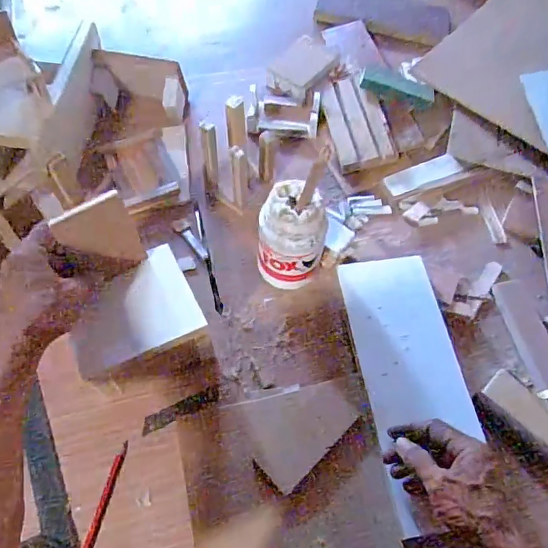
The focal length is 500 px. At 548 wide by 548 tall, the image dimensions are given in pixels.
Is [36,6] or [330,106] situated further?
[36,6]

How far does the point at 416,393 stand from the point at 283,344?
6.27 inches

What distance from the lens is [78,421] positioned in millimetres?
529

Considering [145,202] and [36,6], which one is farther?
[36,6]

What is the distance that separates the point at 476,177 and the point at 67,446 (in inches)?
25.35

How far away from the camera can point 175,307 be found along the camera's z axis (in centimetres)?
51.2

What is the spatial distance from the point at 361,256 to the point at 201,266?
20.6 cm

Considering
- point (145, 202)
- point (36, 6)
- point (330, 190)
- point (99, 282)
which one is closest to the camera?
point (99, 282)

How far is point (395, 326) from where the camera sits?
567 millimetres

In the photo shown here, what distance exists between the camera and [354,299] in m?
0.585

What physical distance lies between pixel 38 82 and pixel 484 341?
2.086 feet

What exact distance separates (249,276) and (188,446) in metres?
0.224

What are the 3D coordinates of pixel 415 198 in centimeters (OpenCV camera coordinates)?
(19.7, -10.5, 69.4)

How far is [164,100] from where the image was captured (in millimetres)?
721

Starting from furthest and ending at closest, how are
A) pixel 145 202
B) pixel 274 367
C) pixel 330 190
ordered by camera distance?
1. pixel 330 190
2. pixel 145 202
3. pixel 274 367

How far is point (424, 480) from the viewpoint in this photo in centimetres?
43.2

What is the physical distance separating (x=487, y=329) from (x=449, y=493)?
10.88 inches

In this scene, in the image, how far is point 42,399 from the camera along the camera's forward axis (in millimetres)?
531

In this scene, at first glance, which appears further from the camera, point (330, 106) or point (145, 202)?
point (330, 106)

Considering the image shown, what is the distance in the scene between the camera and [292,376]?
565mm

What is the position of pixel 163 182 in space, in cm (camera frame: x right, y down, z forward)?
(-15.2, -12.6, 68.7)

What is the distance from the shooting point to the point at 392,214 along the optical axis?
0.692 meters

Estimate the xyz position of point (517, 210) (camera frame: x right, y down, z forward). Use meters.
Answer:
(0.339, -0.088, 0.693)
